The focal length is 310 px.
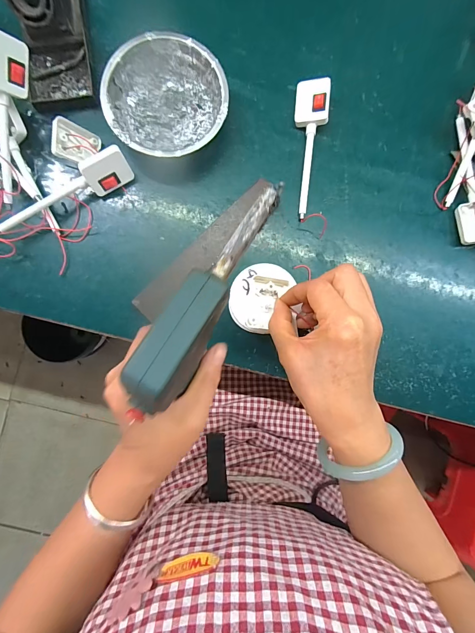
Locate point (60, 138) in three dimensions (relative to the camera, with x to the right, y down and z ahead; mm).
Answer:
(-184, -185, 324)

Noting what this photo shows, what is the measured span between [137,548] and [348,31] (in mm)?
588

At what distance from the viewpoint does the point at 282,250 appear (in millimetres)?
363

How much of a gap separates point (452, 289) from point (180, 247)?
1.062ft

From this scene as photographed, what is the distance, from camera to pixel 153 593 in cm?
19.9

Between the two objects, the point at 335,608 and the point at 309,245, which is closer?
the point at 335,608

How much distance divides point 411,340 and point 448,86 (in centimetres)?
31.6

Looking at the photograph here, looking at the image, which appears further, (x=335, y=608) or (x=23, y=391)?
(x=23, y=391)

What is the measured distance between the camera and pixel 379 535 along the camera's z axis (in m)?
0.260

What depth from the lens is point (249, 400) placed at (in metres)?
0.456

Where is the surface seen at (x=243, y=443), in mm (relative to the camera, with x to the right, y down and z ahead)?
(9, 187, 457)

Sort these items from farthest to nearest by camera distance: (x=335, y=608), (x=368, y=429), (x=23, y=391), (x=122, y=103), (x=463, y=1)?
(x=23, y=391)
(x=463, y=1)
(x=122, y=103)
(x=368, y=429)
(x=335, y=608)

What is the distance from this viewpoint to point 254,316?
0.951 ft

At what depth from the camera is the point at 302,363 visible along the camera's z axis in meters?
0.232

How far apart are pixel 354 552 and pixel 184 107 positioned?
0.465m

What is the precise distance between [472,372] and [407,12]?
0.439 m

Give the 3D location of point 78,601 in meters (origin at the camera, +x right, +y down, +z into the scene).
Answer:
(-0.133, 0.238, 0.260)

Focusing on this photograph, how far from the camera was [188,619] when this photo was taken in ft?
0.595

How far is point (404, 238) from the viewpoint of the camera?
37.0 centimetres

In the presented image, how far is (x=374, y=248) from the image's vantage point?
14.52 inches

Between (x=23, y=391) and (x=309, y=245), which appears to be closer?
(x=309, y=245)

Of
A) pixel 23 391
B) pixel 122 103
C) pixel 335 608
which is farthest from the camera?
pixel 23 391

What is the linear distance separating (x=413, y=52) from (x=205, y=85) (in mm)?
256
